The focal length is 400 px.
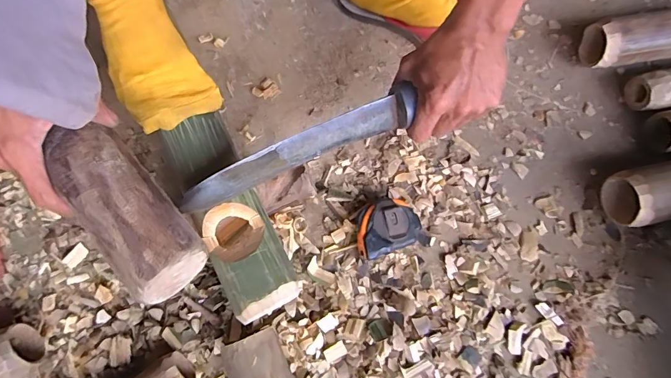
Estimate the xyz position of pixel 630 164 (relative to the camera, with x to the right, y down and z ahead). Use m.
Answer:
(0.340, -0.029, 0.472)

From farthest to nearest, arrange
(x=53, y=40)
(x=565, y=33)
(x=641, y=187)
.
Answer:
1. (x=565, y=33)
2. (x=641, y=187)
3. (x=53, y=40)

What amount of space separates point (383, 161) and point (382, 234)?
0.315 ft

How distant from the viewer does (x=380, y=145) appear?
48.7 centimetres

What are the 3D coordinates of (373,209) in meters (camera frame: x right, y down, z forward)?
(0.041, 0.022, 0.434)

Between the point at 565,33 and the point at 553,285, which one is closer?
the point at 553,285

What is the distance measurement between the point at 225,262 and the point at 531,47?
18.34 inches

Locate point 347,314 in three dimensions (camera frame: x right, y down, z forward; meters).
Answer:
(0.012, 0.135, 0.432)

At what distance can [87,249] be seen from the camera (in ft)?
1.468

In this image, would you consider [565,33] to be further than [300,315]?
Yes

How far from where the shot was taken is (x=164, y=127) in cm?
38.7

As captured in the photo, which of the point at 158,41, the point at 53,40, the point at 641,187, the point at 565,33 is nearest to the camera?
the point at 53,40

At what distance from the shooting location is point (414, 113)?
35.8 centimetres

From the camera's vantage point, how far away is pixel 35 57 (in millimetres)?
233

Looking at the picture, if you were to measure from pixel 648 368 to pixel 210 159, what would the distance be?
49.0 cm

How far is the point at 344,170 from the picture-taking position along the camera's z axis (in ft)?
1.572

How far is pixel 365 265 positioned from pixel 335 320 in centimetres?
6.8

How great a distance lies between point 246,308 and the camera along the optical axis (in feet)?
1.151

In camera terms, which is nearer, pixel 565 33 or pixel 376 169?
pixel 376 169

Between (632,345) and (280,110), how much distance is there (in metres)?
0.465

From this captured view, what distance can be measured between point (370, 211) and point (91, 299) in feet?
1.067

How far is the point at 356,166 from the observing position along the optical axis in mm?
480

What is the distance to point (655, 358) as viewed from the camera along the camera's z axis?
1.387 ft
